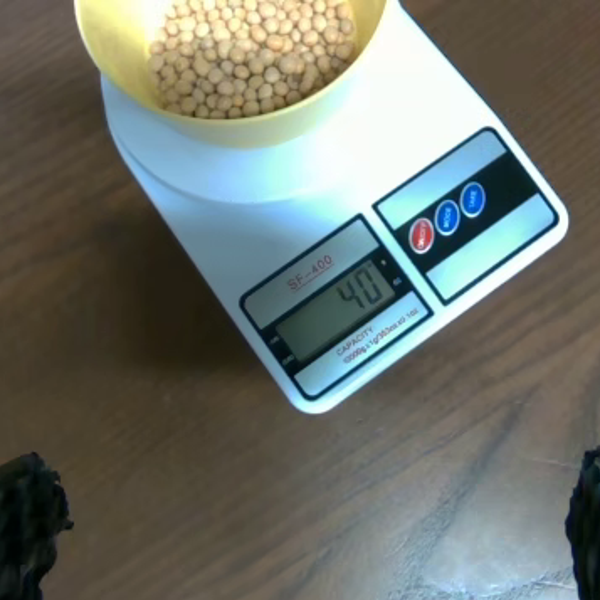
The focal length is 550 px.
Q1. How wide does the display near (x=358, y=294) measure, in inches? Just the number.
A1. 0.8

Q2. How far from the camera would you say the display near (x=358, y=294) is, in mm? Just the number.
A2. 241

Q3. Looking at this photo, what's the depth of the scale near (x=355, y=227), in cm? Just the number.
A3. 24.3

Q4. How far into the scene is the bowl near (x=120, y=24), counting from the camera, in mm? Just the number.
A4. 213

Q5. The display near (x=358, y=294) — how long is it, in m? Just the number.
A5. 0.051

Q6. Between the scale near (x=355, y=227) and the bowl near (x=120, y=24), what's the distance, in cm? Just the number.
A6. 12.5

